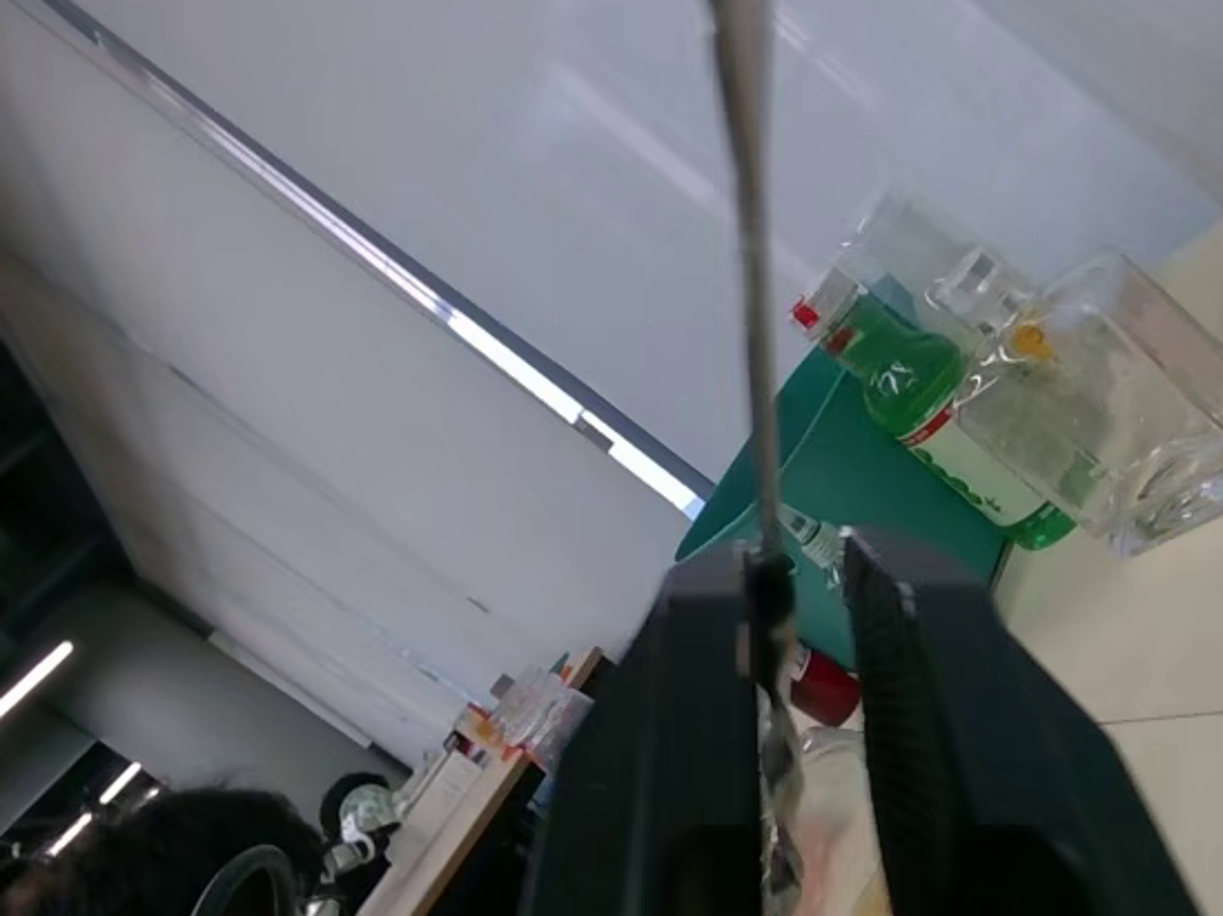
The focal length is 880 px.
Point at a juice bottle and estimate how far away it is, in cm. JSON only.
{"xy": [907, 368], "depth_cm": 47.5}
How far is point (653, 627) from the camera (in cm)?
7.6
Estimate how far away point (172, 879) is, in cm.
81.1
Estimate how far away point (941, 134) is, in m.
0.745
